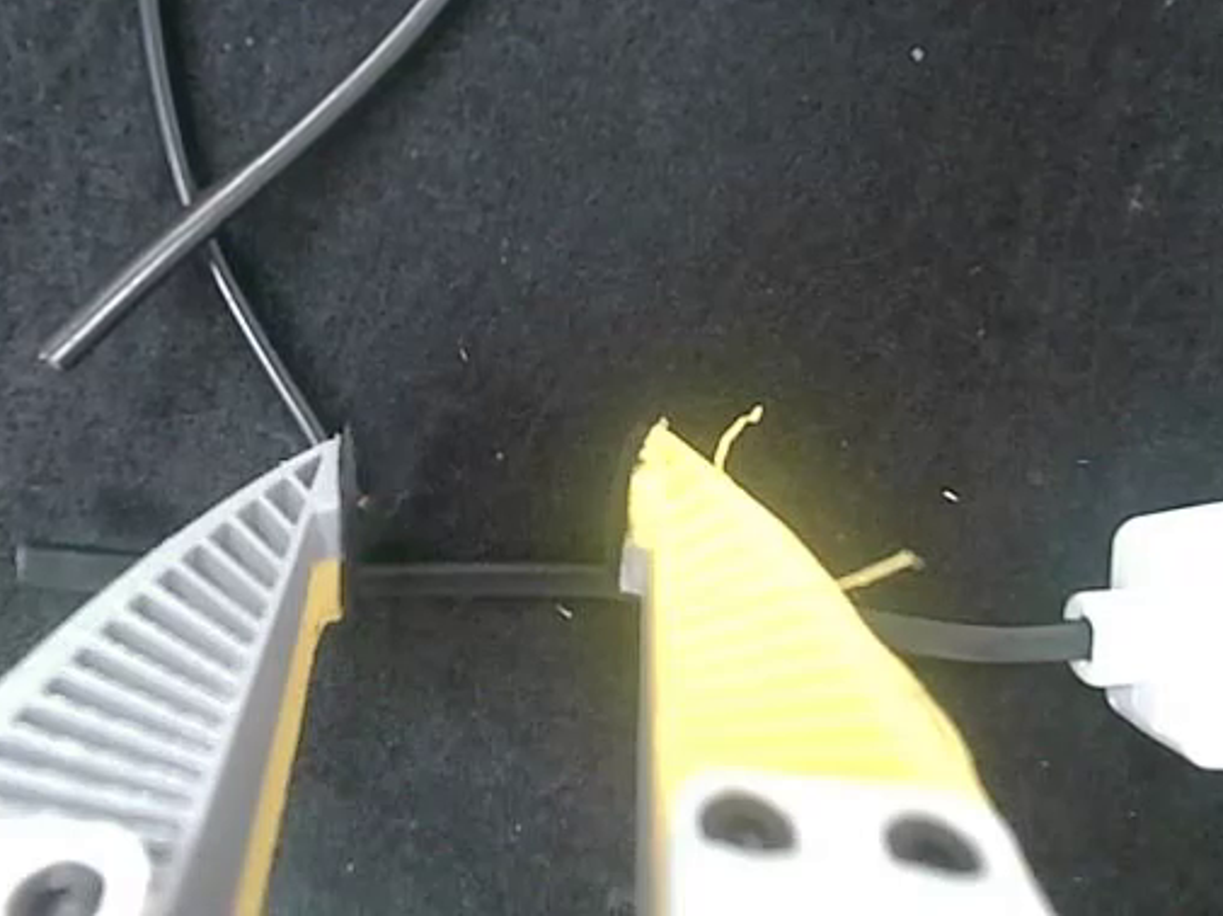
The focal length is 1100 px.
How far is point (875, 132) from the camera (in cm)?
14.3
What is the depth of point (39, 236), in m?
0.138
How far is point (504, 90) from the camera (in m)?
0.140
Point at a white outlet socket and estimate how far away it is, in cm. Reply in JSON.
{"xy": [1192, 665], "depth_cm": 13.6}
